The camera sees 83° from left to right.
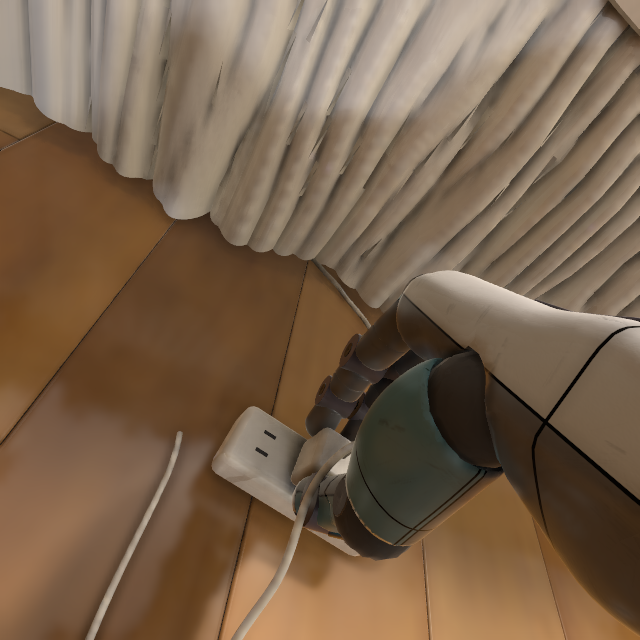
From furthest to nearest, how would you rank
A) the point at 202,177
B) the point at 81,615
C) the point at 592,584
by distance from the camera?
the point at 202,177 > the point at 81,615 > the point at 592,584

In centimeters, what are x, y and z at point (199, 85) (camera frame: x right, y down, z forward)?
(-9.1, -17.6, 27.0)

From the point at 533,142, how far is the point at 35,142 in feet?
1.389

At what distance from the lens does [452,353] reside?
10.6 cm

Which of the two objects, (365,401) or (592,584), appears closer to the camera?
(592,584)

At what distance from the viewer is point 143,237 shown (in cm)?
31.8

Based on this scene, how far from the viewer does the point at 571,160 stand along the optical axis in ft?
0.976

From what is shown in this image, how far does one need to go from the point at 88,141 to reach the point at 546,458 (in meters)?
0.445

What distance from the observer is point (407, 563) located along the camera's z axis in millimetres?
259

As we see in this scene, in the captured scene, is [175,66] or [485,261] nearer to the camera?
[175,66]

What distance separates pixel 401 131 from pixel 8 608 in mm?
365

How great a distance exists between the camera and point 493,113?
28.0cm

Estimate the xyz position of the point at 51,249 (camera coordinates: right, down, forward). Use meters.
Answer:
(-0.200, -0.053, 0.268)

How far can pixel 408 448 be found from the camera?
9.6cm

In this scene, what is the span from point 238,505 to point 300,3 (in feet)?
1.104

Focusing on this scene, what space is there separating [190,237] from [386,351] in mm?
250

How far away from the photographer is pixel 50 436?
0.659 feet

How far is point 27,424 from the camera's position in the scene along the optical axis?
19.9 cm

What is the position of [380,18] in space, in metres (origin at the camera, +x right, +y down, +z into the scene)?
(0.041, -0.206, 0.245)

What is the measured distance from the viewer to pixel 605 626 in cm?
31.5

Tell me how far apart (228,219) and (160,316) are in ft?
0.383

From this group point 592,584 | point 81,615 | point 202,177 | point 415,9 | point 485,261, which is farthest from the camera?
point 485,261

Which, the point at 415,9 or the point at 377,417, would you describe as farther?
the point at 415,9
